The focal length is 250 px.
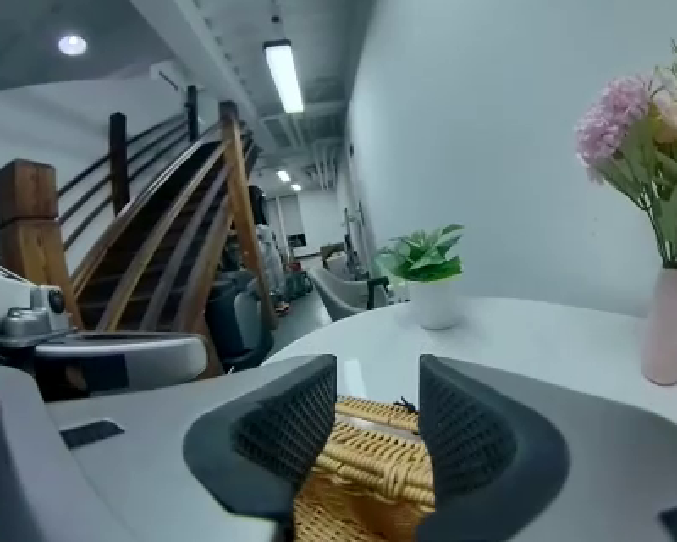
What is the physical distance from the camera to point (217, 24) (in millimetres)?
1442

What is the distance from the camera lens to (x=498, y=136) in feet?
1.635

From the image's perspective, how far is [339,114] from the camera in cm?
330.1

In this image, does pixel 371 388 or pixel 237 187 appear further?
pixel 237 187

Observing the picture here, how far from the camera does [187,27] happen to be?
1.201 m

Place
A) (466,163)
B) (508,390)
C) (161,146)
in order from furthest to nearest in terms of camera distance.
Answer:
(161,146) → (466,163) → (508,390)

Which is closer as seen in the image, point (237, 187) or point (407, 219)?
point (407, 219)

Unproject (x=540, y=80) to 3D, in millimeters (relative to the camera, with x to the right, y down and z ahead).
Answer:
(380, -359, 314)

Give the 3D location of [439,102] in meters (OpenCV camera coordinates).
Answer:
(0.341, -0.585, 0.728)

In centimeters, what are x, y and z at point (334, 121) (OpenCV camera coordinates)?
(-11.9, -229.9, 356.3)

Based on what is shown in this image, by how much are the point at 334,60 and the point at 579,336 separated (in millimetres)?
3090

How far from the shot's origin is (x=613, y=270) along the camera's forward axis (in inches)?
11.37

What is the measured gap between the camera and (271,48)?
148.1 cm

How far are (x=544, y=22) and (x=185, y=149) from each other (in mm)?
1948

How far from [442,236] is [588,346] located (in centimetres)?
29.6

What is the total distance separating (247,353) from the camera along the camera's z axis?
202.7 cm

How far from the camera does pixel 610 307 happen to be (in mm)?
305

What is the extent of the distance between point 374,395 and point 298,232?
442.3cm

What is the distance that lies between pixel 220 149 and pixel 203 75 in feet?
2.304

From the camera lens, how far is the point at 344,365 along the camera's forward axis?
42.2 cm

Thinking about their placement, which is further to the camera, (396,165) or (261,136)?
(261,136)

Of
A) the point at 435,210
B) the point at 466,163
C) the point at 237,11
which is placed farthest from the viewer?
the point at 237,11

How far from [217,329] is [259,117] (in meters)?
2.794
